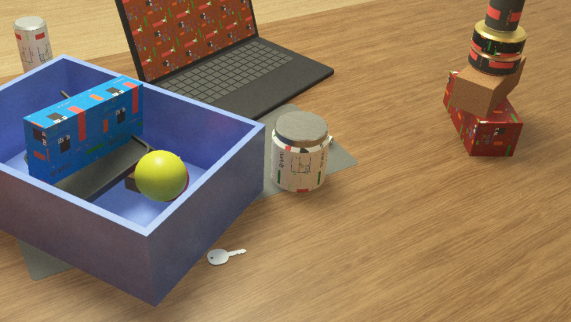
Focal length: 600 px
(1) Along the viewing direction, how far away is the key at (x=222, y=256)?
Solution: The key at (x=222, y=256) sits about 809 millimeters away.
(2) Along the viewing direction, how far away is the jar at (x=299, y=151)?
Solution: The jar at (x=299, y=151) sits about 871 millimeters away.
(3) Along the viewing direction, how far away is the surface at (x=104, y=206)?
Solution: The surface at (x=104, y=206) sits about 877 millimeters away.
(4) Along the viewing direction, how far away is the can at (x=32, y=42)?
Solution: The can at (x=32, y=42) sits about 1042 millimeters away.
